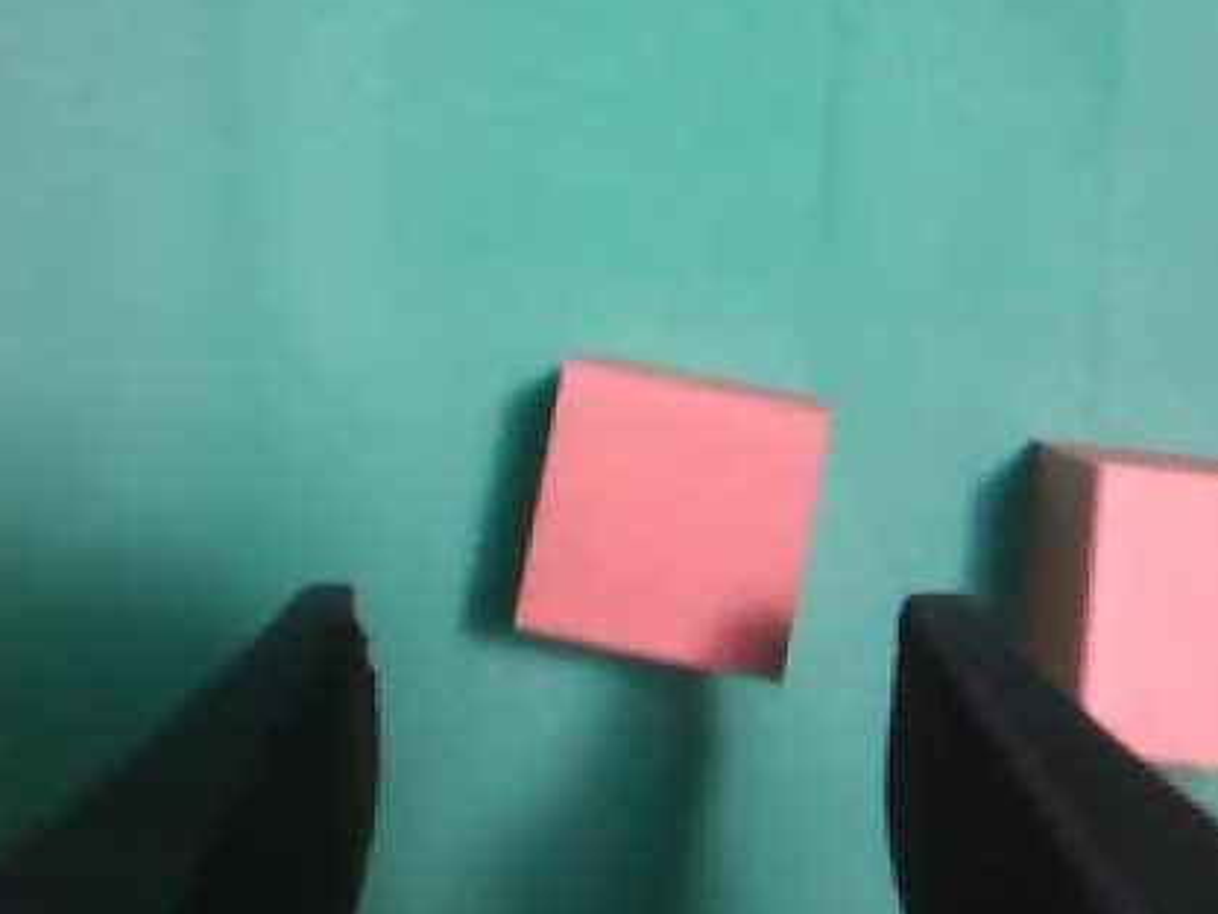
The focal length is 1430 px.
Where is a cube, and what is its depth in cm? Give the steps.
Pixel: (1198, 593)
Edges: (1181, 761), (1216, 462)
Size in the image = sqrt((1216 - 1181)^2 + (761 - 462)^2) = 301 px
Actual size: about 3.2 cm
Depth = focal length * actual size / size in the image = 1430 * 3.2 / 301 = 15.2 cm
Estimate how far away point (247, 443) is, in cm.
19.4
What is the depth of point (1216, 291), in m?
0.188
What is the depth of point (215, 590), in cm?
19.3
